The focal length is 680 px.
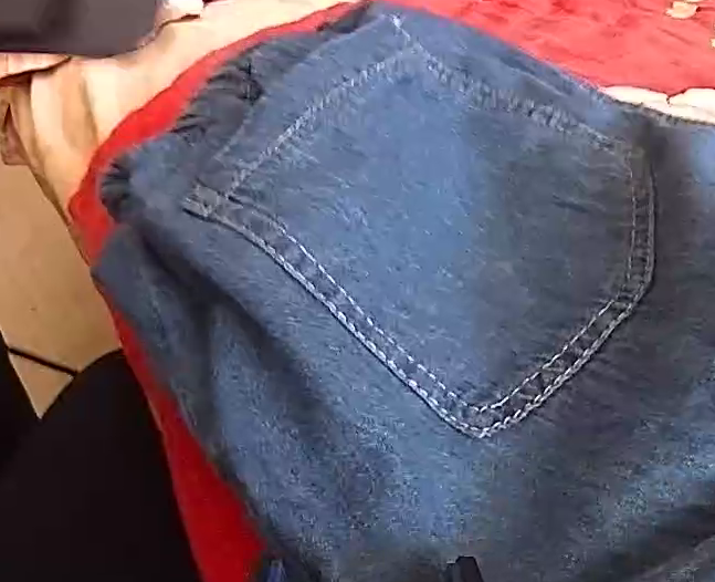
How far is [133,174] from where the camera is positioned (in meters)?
0.186

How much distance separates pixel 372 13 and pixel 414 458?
0.149 meters

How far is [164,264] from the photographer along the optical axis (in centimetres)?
16.9

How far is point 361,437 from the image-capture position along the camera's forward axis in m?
0.140

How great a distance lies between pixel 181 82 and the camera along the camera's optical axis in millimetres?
361

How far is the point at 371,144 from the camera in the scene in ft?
0.604

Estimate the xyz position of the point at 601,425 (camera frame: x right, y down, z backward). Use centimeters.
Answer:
(5.1, 2.7, -13.2)

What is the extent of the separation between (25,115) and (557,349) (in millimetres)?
580

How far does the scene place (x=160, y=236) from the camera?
167mm

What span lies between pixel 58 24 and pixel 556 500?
0.442 feet

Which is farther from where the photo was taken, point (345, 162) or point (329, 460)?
point (345, 162)

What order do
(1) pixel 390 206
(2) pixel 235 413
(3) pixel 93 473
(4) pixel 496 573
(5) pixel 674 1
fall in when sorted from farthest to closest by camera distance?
1. (5) pixel 674 1
2. (3) pixel 93 473
3. (1) pixel 390 206
4. (2) pixel 235 413
5. (4) pixel 496 573

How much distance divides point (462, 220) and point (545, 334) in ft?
0.130

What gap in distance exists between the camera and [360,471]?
0.453 feet

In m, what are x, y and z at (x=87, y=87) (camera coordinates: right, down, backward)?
(-0.201, -0.160, -0.470)

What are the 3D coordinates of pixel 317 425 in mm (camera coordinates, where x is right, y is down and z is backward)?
(-9, 28, -142)

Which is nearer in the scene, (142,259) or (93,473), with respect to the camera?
(142,259)

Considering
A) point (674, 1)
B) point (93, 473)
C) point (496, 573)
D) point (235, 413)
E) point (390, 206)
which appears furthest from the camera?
point (674, 1)

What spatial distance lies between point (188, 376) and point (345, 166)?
0.222 feet

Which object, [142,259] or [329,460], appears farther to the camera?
[142,259]

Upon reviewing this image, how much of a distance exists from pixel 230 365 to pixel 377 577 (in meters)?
0.057

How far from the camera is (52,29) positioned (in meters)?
0.114

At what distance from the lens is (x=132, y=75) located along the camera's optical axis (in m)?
0.449
